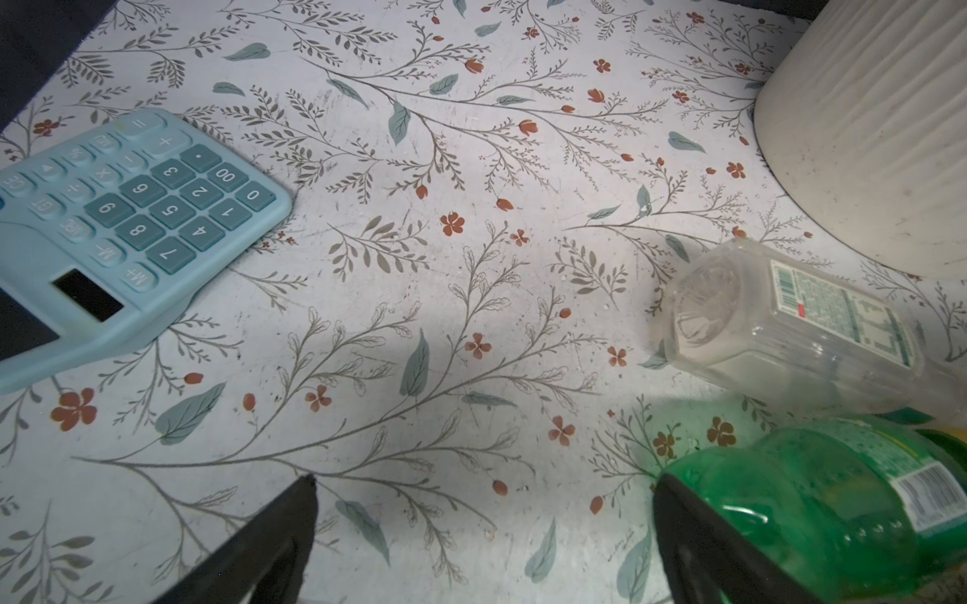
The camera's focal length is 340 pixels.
1. Keeping the camera still, which direction would the green bottle at (844, 494) have to move to be centred left-to-right in the image? Answer left or right.
left
2. To place the green bottle at (844, 494) at the teal calculator at (132, 210), which direction across the image would it travel, left or right?
left
3. From what you can see on screen, is the teal calculator at (132, 210) up or down from the green bottle at (844, 494)?
up
4. Would a 6 centimetres forward shift leave the gripper's fingertips beyond the teal calculator at (132, 210)? True or false?
false
